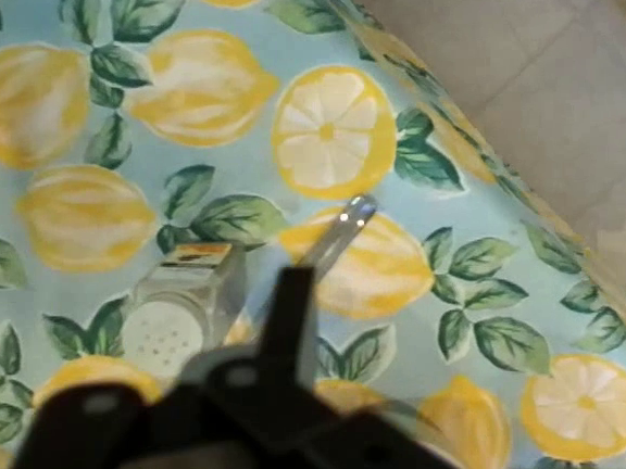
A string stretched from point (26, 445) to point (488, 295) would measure 16in.
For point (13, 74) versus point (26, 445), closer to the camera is point (26, 445).
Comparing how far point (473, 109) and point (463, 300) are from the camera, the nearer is point (463, 300).
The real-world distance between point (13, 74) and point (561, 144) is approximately 35in.
